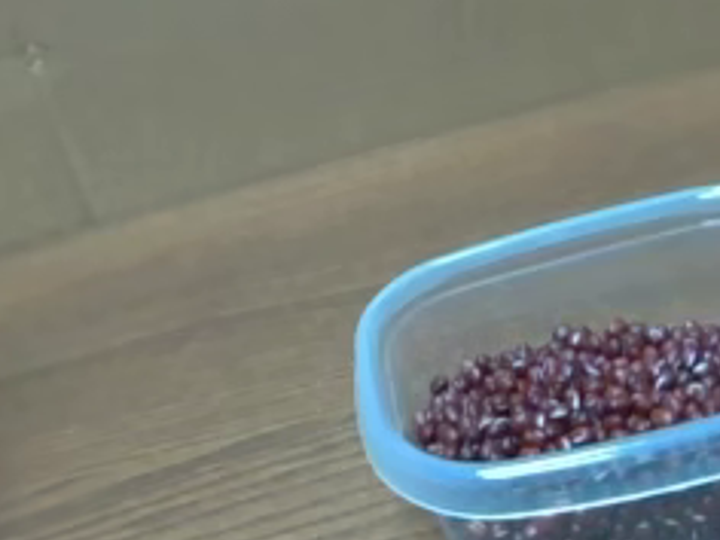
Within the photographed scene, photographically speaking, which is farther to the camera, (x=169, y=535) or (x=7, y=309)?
(x=7, y=309)

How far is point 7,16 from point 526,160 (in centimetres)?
31.9

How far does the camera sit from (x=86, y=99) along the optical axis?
60.4 centimetres

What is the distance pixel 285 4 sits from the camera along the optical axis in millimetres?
584

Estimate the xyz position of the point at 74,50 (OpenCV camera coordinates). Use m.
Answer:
(-0.175, -0.134, 0.588)

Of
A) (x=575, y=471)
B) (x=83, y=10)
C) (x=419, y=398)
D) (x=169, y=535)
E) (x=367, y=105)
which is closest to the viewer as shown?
(x=575, y=471)

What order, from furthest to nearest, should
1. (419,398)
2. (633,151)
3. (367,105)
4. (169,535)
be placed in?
(367,105) → (633,151) → (169,535) → (419,398)

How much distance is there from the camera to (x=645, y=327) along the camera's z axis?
35.1 cm

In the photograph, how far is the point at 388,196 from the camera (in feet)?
1.87

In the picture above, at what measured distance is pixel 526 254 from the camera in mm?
346

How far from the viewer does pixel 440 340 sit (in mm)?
350

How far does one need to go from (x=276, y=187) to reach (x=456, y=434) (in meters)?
0.33

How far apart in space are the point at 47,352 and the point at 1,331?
51mm

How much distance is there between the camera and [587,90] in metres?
0.62

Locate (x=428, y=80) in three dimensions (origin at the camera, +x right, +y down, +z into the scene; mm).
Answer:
(42, -118, 613)

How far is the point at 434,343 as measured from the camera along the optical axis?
0.35 metres

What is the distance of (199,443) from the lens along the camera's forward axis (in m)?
0.42

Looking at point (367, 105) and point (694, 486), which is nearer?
point (694, 486)

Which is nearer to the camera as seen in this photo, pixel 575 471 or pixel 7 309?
pixel 575 471

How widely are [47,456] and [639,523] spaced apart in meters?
0.27

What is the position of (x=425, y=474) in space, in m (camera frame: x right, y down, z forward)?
(0.017, 0.053, 0.264)

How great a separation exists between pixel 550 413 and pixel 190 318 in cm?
24.7

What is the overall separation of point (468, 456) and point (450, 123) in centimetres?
35.6
